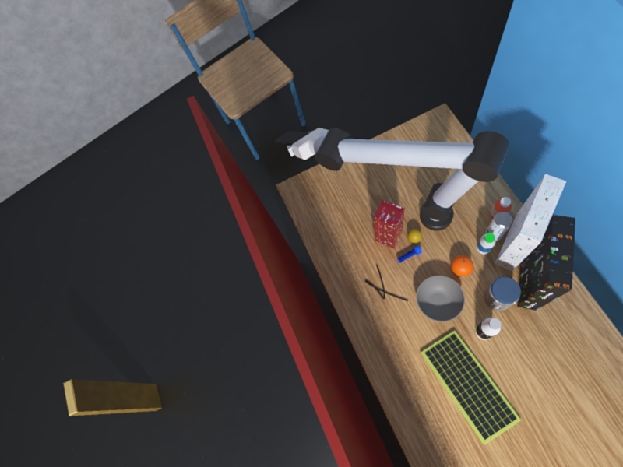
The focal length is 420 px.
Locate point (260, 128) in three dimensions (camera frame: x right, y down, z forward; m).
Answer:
(-0.343, -0.705, 2.806)

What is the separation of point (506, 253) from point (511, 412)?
1.511 ft

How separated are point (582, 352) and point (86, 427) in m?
2.388

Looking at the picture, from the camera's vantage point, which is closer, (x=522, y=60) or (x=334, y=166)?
(x=334, y=166)

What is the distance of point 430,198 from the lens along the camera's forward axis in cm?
134.6

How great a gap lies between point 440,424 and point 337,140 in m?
0.891

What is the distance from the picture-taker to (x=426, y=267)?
1415 millimetres

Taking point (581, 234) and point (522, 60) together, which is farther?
point (581, 234)

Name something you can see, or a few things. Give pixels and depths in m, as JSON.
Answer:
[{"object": "keyboard", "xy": [470, 387], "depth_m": 1.248}, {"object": "box", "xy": [388, 223], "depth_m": 1.272}, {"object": "bottle", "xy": [501, 206], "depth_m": 1.357}]

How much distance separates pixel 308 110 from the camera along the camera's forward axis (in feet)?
9.166

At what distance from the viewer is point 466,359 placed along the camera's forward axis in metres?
1.277

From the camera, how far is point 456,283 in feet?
4.338

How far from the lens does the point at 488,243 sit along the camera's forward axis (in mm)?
1325

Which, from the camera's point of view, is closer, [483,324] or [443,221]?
[483,324]

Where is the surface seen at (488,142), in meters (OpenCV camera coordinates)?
(0.429, -0.221, 1.009)

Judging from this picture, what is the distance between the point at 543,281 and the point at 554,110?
62.3 centimetres

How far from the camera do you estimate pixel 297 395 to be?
2.154 m

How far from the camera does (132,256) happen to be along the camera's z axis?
261.1cm
